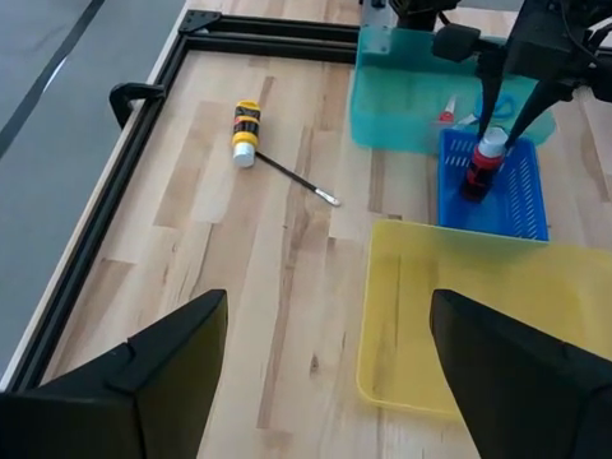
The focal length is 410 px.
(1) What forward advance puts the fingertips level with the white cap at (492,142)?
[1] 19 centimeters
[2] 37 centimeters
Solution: 2
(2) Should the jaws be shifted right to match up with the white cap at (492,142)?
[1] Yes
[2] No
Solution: 1
